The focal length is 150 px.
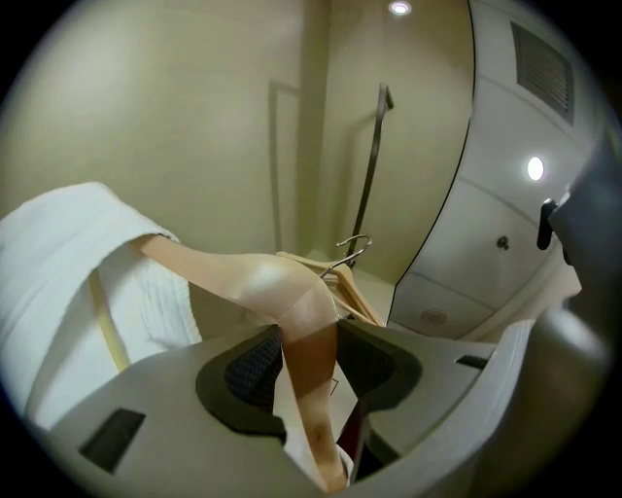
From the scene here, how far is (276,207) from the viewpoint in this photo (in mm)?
509

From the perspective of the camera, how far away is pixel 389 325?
1098 mm

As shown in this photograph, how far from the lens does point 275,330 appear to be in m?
0.078

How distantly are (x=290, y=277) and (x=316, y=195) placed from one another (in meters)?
0.692

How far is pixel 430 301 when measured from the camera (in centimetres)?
81.9

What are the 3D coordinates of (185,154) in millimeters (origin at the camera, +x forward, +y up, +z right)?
(205, 178, -236)

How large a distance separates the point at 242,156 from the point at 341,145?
435mm

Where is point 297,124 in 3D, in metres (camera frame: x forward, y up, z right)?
(0.417, 0.415, -0.033)

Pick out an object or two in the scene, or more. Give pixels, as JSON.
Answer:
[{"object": "wooden hanger", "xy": [243, 283]}]

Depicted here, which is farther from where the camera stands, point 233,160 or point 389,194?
point 389,194

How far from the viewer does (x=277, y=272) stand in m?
0.090

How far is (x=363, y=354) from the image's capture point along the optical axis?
2.44 inches

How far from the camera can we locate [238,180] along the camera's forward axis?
340 mm

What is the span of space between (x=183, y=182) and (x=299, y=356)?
0.346m

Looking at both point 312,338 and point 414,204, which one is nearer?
point 312,338

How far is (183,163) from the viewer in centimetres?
21.1

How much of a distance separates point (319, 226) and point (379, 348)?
801mm

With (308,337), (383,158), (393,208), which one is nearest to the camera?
(308,337)
